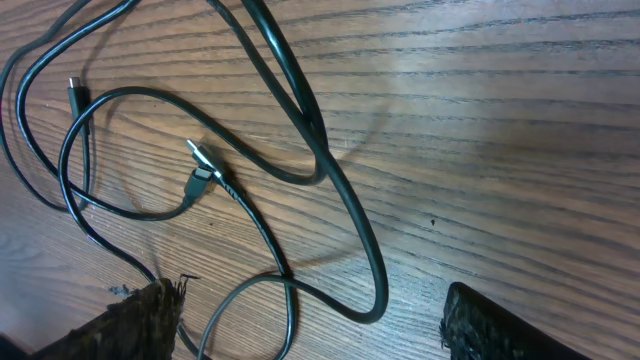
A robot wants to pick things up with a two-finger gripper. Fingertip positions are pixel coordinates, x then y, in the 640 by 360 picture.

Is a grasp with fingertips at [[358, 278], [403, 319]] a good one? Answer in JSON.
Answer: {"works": true}

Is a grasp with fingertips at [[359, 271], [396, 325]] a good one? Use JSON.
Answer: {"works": true}

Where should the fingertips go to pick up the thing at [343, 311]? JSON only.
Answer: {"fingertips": [[358, 275], [395, 328]]}

